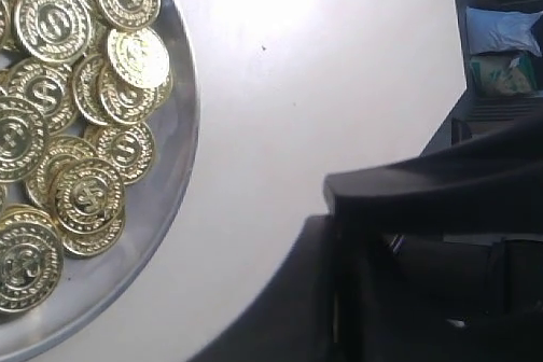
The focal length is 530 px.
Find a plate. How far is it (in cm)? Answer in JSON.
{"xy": [91, 283], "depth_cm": 23.1}
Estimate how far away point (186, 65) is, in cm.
28.0
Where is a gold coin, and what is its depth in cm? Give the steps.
Location: (86, 194)
Opposite edges: (87, 158), (87, 233)
Apparent size = 233 - 158 = 75 px
Actual size ≈ 3.2 cm
Distance = focal length × actual size / apparent size = 530 × 3.2 / 75 = 22.6 cm
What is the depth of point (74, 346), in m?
0.23
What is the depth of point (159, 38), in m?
0.27
